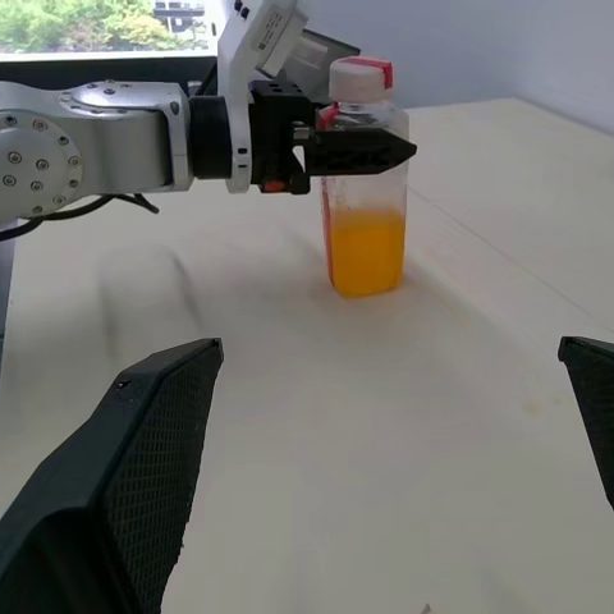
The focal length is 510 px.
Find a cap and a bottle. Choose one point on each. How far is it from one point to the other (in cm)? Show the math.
Cap: pixel (361, 79), depth ≈ 28.4 cm
Bottle: pixel (363, 207), depth ≈ 33.2 cm
Difference in the image plane ≈ 6.3 cm
Depth difference = 33.2 - 28.4 = 4.8 cm
Straight-line distance = √(difference in the image plane² + depth difference²) = √(6.3² + 4.8²) = 7.9 cm
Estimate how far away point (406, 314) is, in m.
0.367
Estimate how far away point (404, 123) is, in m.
0.314
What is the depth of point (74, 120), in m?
0.255
